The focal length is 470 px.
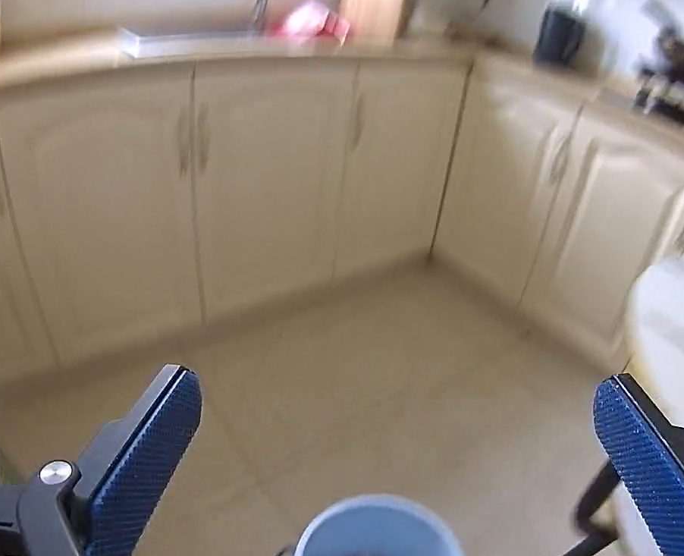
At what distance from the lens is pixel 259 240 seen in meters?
1.30

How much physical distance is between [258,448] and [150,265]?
0.51 m

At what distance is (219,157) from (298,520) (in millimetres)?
834

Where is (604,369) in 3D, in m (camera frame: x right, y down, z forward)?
(0.765, 0.282, 1.273)

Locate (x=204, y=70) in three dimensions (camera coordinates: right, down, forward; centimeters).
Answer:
(-30.4, -43.6, 94.9)

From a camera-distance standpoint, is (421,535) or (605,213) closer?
(421,535)

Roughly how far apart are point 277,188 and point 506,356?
856mm

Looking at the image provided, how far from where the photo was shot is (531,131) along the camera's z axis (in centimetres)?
127.2

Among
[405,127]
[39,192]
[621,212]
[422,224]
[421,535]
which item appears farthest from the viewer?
[422,224]

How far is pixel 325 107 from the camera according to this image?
46.73 inches

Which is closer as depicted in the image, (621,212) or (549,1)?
(621,212)

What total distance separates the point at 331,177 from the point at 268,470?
0.78 m

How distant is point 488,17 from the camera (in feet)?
6.10

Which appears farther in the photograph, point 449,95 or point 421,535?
point 449,95

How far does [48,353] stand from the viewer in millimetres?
1072

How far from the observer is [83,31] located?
1.20 meters

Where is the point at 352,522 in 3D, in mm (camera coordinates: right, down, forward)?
(10, 414, 755)

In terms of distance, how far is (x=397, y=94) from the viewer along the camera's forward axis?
50.84 inches

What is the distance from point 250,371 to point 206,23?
1097mm

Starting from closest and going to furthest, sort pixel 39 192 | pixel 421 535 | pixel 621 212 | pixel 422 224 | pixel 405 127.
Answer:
pixel 421 535, pixel 39 192, pixel 621 212, pixel 405 127, pixel 422 224

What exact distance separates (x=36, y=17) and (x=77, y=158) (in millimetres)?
668

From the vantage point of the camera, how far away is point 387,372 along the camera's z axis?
1375mm

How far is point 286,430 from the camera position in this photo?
1.18 meters
